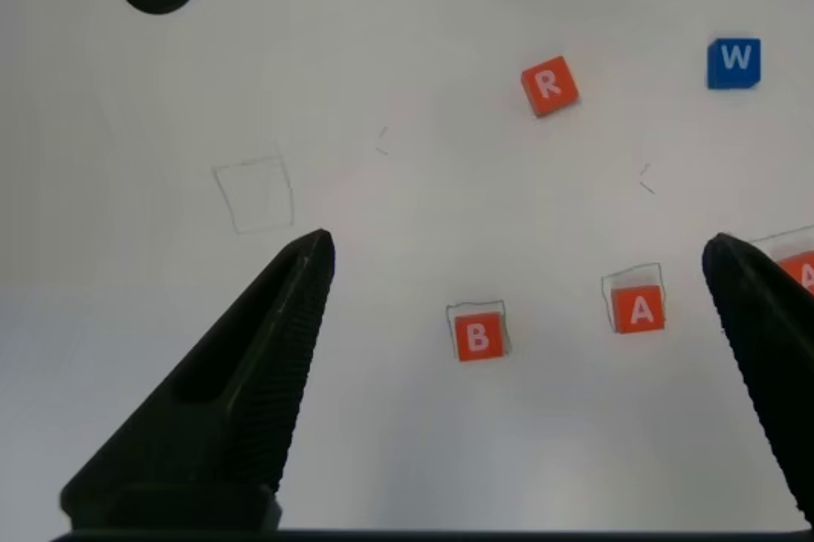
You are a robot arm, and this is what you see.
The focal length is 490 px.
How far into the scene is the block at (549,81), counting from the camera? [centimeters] 32.7 centimeters
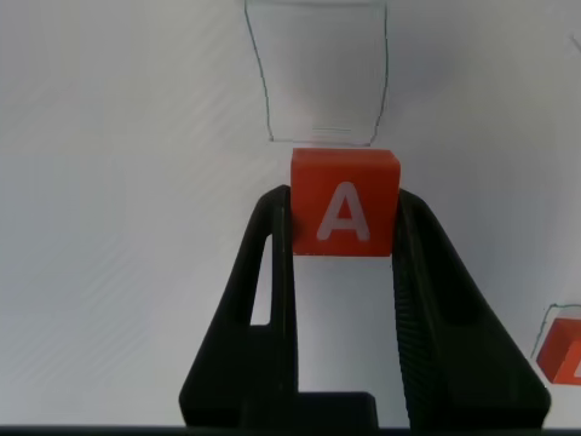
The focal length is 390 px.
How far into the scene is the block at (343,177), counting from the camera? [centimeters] 10.7 centimeters
